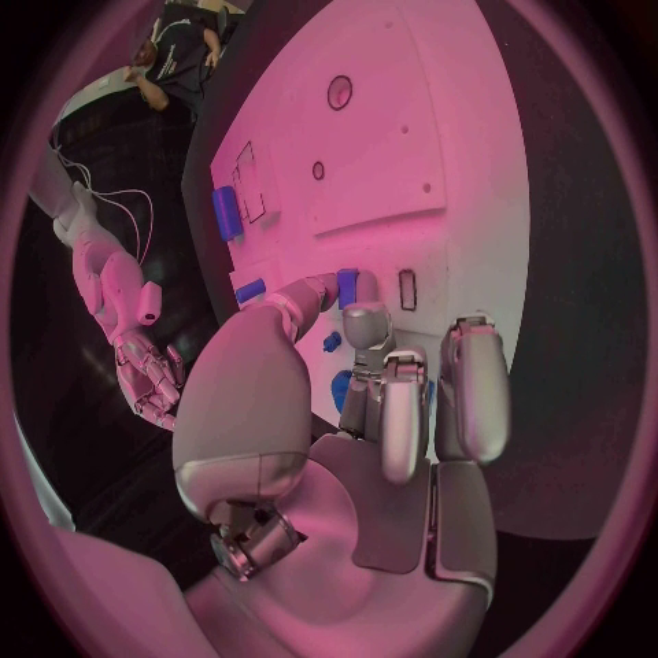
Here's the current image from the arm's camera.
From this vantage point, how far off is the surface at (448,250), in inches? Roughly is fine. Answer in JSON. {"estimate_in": 4}
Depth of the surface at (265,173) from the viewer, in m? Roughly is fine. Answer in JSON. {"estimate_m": 0.16}
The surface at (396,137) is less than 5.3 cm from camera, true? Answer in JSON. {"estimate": false}
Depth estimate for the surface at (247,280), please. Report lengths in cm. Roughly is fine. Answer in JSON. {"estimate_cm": 26}
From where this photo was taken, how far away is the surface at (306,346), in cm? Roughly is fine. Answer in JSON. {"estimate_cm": 24}
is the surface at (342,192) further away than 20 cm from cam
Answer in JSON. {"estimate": false}
